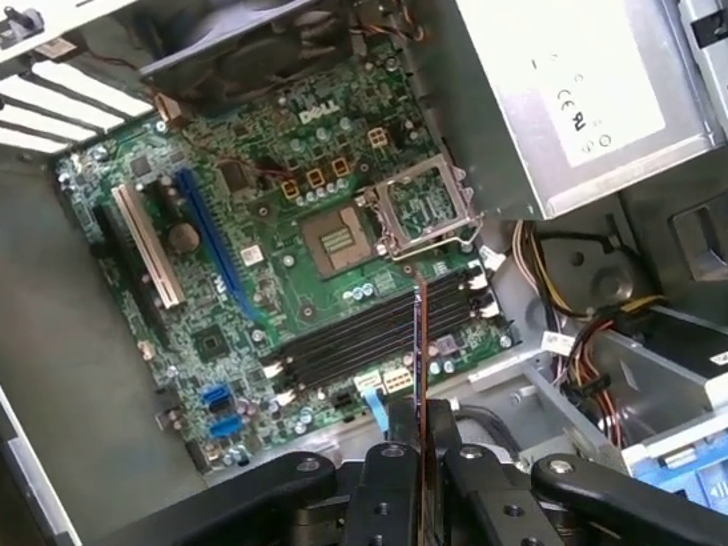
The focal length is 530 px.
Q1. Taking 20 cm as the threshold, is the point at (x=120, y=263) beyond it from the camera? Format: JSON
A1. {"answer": true}

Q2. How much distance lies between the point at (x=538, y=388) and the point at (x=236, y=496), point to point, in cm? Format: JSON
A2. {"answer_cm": 26.2}

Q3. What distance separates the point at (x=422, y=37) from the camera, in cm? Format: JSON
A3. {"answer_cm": 28.6}

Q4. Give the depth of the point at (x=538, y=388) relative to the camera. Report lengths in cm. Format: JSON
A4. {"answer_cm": 32.2}

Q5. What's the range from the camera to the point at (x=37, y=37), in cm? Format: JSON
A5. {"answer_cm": 20.0}

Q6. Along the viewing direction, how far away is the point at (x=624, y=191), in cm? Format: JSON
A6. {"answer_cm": 35.5}

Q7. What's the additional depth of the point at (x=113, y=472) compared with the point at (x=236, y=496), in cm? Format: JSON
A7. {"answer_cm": 20.2}

